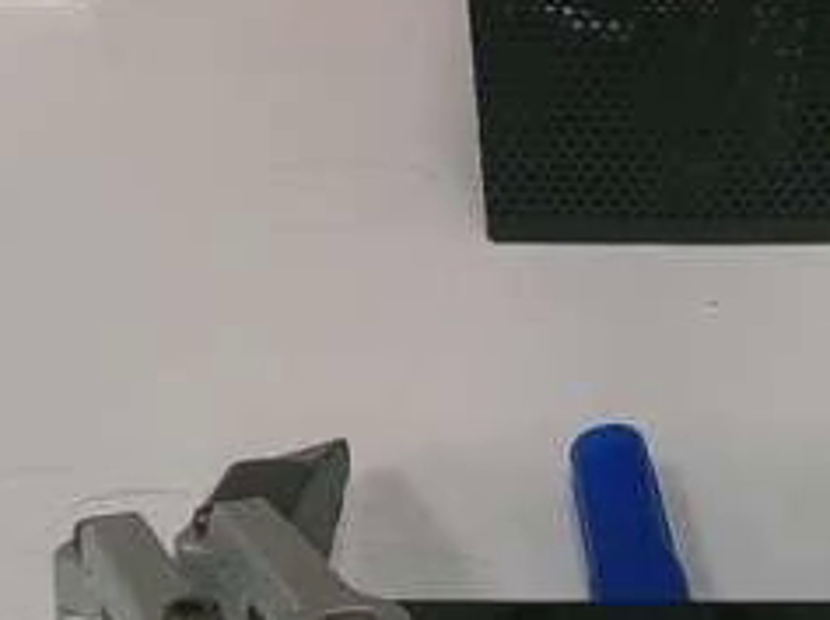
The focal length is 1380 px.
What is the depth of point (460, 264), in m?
0.270
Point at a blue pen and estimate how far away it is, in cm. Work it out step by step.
Pixel: (621, 516)
Edge pixels: (580, 524), (666, 508)
Apparent span = √((666 - 580)² + (524 - 508)²) = 87 px
Actual span ≈ 1.3 cm
Distance = focal length · actual span / apparent span = 1380 · 1.3 / 87 = 20.6 cm
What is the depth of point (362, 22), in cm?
34.2
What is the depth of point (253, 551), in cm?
14.1
